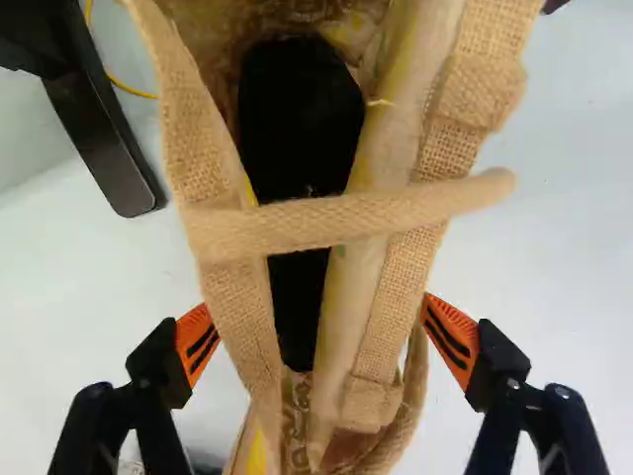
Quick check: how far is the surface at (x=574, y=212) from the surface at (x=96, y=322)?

about 85.9 cm

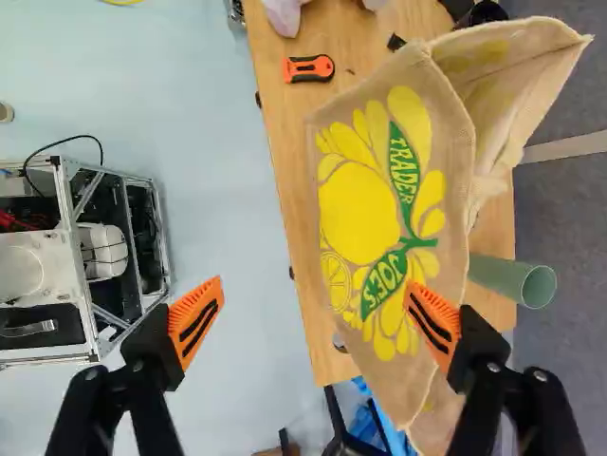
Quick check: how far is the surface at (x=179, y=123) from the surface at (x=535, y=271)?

about 139.3 cm

